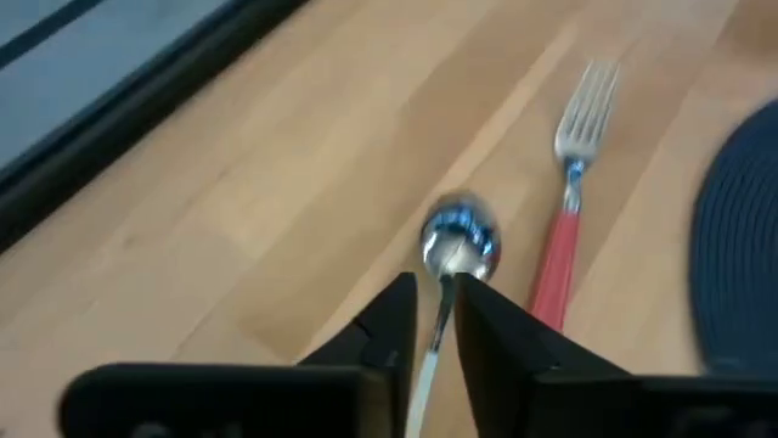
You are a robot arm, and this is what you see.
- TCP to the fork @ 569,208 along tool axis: 121 millimeters
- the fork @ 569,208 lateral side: Right
